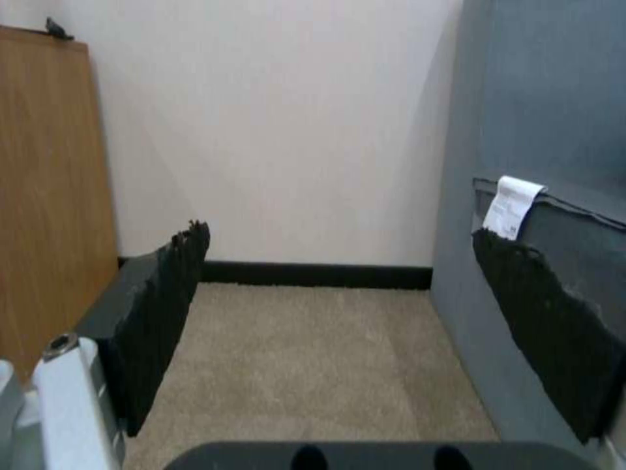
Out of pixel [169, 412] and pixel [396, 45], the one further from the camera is pixel [396, 45].
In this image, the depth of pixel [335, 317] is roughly 75 centimeters.
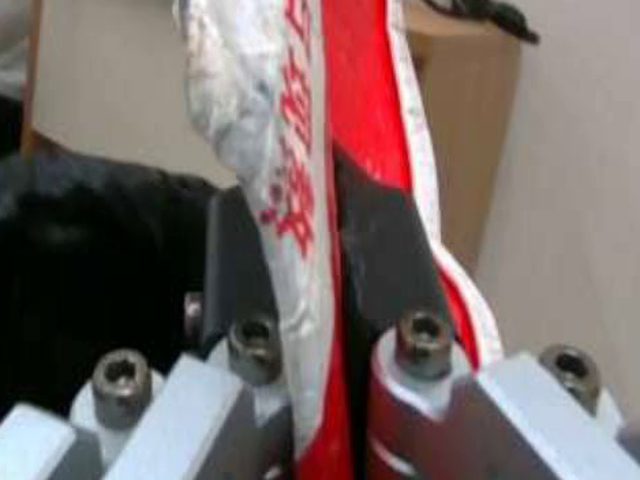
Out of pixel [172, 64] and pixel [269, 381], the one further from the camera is pixel [172, 64].
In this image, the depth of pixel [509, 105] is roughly 74 centimeters.
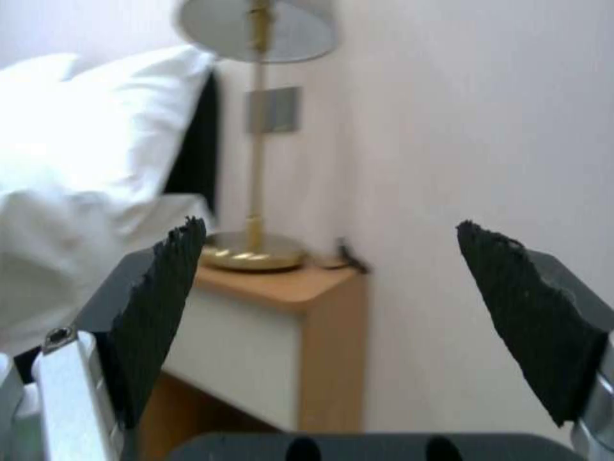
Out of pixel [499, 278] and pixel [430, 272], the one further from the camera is pixel [430, 272].
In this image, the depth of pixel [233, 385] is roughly 53 centimeters.
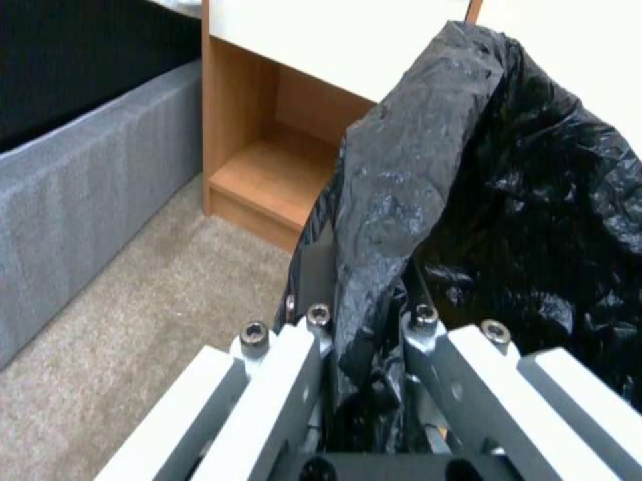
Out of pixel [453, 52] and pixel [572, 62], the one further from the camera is pixel [572, 62].
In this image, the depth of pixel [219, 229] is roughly 66 centimeters.
